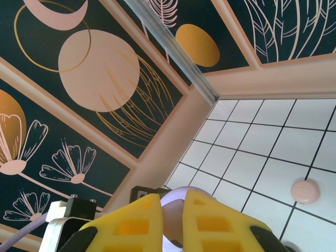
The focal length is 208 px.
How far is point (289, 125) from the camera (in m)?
0.556
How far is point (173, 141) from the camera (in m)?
0.828
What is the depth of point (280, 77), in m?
0.614
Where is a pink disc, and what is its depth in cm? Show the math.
Location: (305, 191)
Edges: (305, 180), (305, 204)
Span in pixels = 204 - 180 = 24 px
True span: about 4.9 cm
Depth = focal length * true span / span in pixels = 208 * 4.9 / 24 = 42.5 cm
